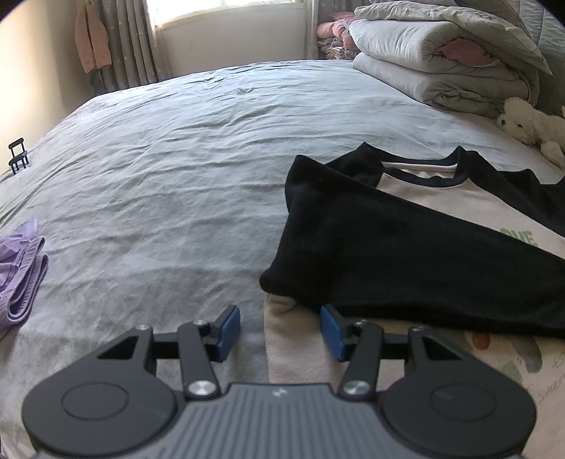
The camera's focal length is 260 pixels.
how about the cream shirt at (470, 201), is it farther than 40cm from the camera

no

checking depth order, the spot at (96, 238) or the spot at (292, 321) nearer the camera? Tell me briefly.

The spot at (292, 321), by the look of it.

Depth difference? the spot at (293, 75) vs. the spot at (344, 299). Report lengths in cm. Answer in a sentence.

It's 60.4cm deeper.

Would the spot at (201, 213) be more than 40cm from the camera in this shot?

no

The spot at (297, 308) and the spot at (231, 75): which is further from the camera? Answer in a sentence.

The spot at (231, 75) is deeper.

